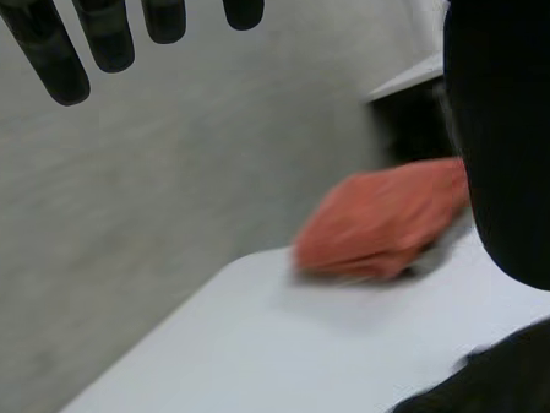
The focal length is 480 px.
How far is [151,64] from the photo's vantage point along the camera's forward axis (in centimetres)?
91.2

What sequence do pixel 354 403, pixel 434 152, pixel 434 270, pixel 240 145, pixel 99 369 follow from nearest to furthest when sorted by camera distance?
pixel 354 403
pixel 434 270
pixel 99 369
pixel 240 145
pixel 434 152

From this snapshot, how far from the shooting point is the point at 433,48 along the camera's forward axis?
258.6cm

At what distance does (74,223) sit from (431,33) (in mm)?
2362

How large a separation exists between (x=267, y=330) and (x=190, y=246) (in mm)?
333

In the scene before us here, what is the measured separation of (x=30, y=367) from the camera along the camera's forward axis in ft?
2.02

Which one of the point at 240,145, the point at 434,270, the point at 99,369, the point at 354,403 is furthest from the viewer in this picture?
the point at 240,145

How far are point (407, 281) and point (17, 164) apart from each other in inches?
21.45

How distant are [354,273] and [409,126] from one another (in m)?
1.42

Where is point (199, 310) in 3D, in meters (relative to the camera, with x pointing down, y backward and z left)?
(0.171, -0.785, 0.125)

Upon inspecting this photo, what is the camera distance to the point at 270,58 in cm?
128.1

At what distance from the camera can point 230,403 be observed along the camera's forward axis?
48.9 cm

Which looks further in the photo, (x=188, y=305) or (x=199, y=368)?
(x=188, y=305)

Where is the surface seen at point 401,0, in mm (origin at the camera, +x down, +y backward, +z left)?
(-1040, -2452, -636)

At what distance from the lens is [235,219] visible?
102.2 cm

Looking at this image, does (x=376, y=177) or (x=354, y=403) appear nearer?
(x=354, y=403)

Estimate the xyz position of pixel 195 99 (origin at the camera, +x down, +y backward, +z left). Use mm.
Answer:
(-222, -997, 166)

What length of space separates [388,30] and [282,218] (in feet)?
4.57

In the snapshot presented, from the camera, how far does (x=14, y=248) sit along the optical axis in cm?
63.0

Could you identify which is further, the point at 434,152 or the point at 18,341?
the point at 434,152

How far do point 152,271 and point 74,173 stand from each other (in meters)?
0.21

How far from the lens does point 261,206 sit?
1.11m

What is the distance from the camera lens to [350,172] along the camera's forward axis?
154.4 centimetres
